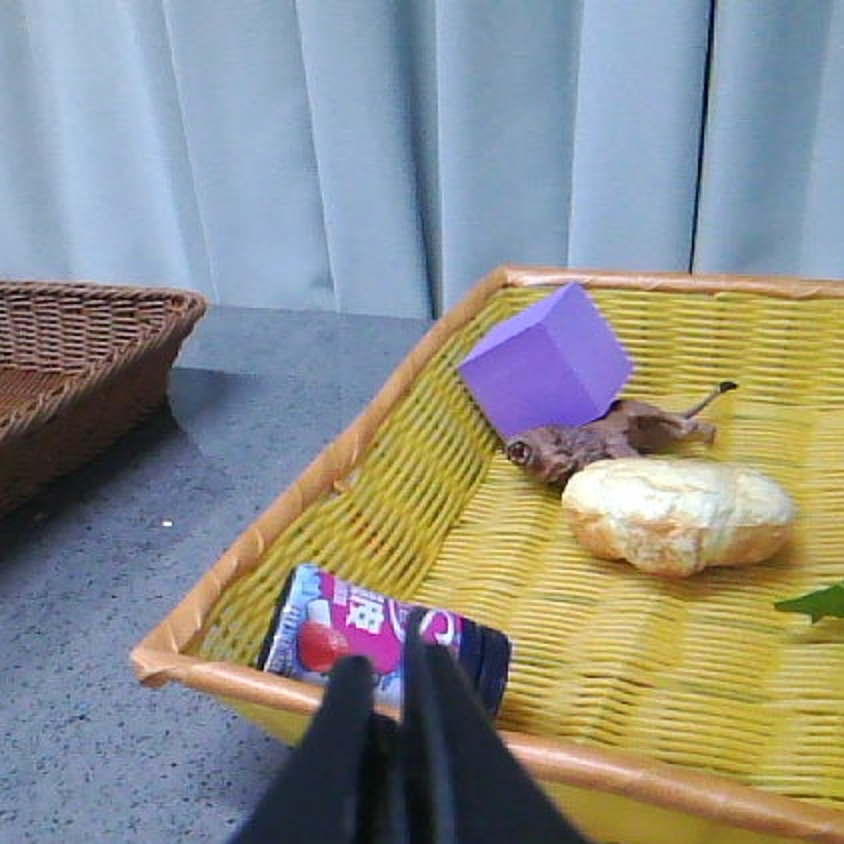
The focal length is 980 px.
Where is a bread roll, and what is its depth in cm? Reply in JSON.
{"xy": [671, 515], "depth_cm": 40.0}
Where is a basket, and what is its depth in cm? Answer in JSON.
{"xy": [697, 725], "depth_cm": 35.3}
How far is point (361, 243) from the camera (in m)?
0.769
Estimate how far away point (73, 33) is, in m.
0.799
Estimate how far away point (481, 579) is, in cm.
44.3
